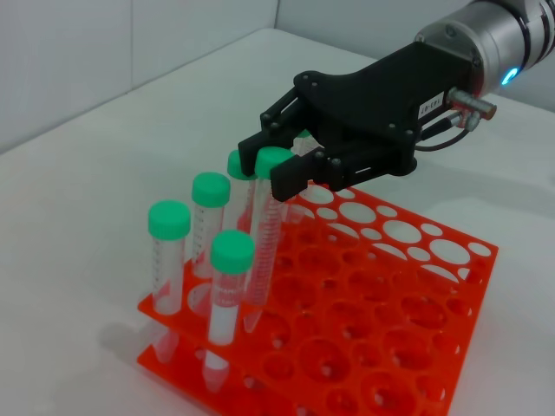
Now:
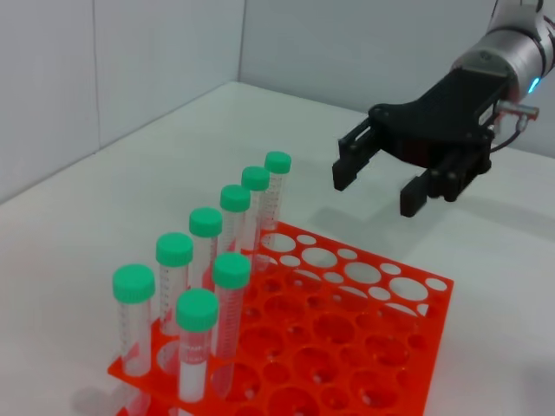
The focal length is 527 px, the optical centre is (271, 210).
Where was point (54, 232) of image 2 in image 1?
[89, 168]
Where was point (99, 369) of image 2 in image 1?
[130, 307]
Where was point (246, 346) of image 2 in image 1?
[278, 295]
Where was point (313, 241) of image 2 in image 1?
[352, 195]
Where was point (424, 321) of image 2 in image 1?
[464, 285]
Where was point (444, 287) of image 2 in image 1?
[488, 252]
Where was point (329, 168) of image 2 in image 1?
hidden
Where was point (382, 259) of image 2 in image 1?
[424, 219]
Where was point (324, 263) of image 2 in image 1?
[362, 219]
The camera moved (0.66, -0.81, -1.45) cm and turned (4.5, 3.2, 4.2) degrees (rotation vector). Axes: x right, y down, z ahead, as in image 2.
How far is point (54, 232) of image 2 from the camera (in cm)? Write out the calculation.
Match in image 1: (89, 168)
Lens distortion: small
Corrected for the turn = (89, 168) rotated by (-4.5, -3.2, -4.2) degrees = (55, 224)
Parallax in y = 224 - 232 = -8 px, too small to triangulate
Depth ≈ 49.0 cm
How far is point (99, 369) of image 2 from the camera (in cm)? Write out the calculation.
Match in image 1: (130, 307)
Lens distortion: small
Corrected for the turn = (130, 307) rotated by (-4.5, -3.2, -4.2) degrees = (104, 364)
Parallax in x = 104 - 99 = 5 px, too small to triangulate
Depth ≈ 36.2 cm
